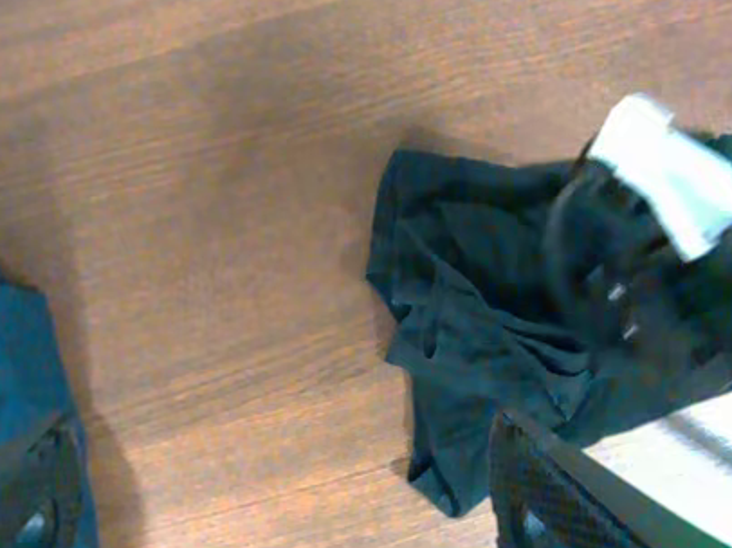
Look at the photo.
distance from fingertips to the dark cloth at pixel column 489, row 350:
12.5 in
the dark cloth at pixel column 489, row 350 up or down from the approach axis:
down
